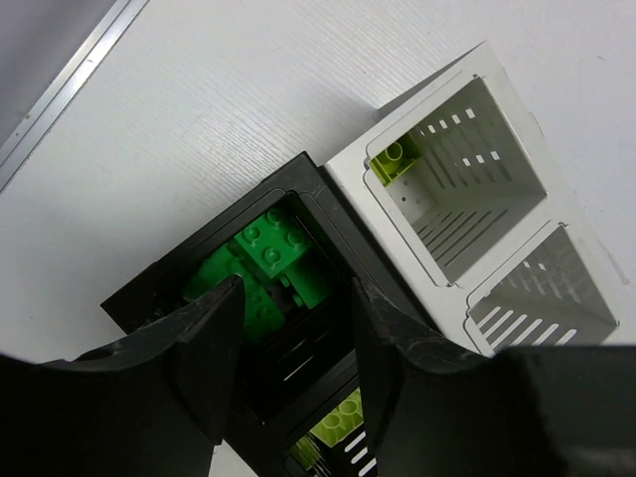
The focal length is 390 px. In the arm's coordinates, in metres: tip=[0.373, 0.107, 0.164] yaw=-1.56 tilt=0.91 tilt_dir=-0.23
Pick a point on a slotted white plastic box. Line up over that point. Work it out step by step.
Slotted white plastic box: at (482, 228)
Where the gripper would land: (270, 273)
Gap right in the image ≈ 0.119 m
Gap up in the image ≈ 0.024 m
Image right, in the arm's axes = (cos(yaw), sin(yaw)) = (cos(-1.56), sin(-1.56)) = (0.011, -1.000)
Image up, in the arm's axes = (-sin(yaw), cos(yaw)) = (1.000, 0.011)
Move = gap right * image right + gap up * image up = 0.119 * (0.011, -1.000) + 0.024 * (1.000, 0.011) = (0.025, -0.119) m
New position = tip + move = (0.373, 0.107) + (0.025, -0.119) = (0.398, -0.012) m
Length of the move = sqrt(0.025^2 + (-0.119)^2) = 0.122 m
Lined up to begin with (within 0.02 m)? 0.122 >= 0.02, so no
